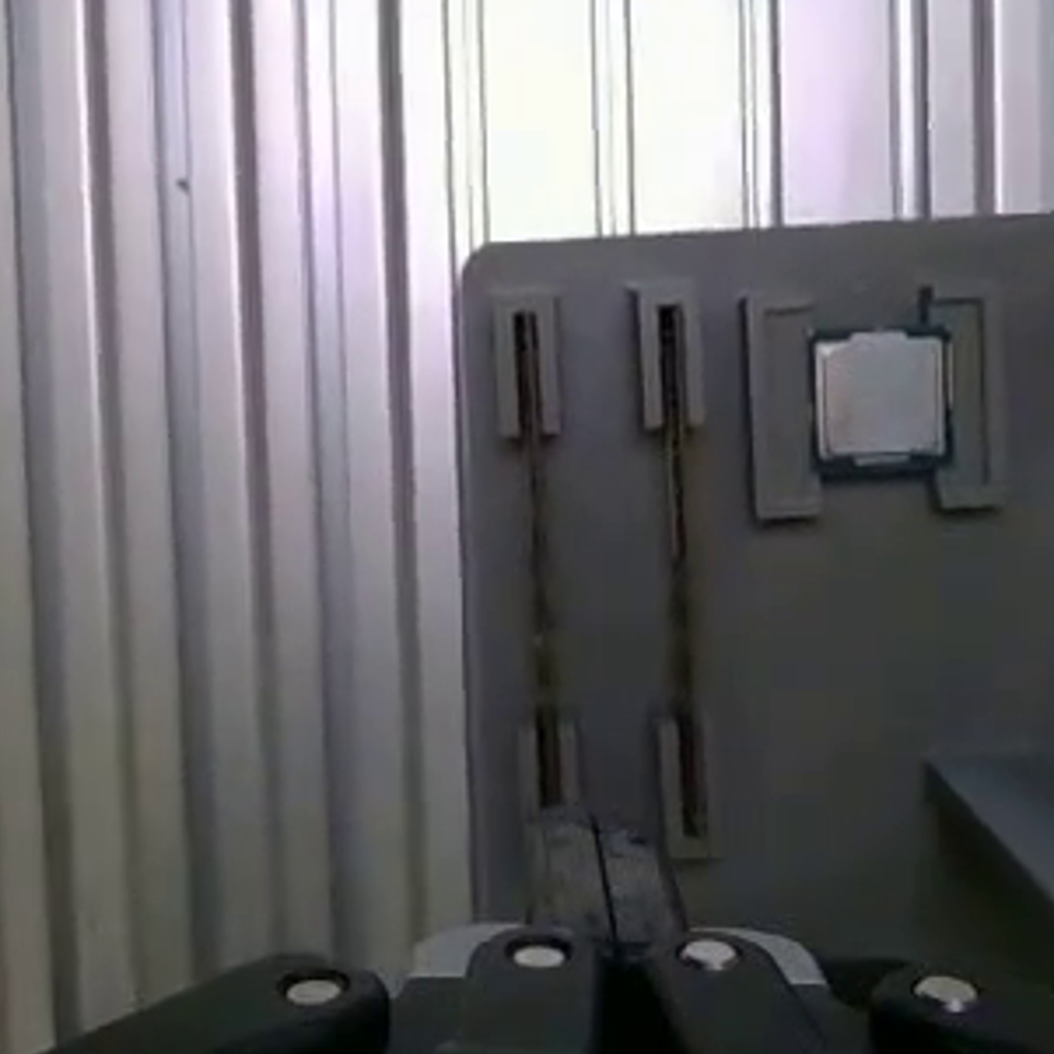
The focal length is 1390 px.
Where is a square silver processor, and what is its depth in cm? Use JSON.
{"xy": [884, 376], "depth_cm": 35.0}
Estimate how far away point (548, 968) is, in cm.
11.0
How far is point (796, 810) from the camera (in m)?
0.368
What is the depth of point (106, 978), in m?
0.381
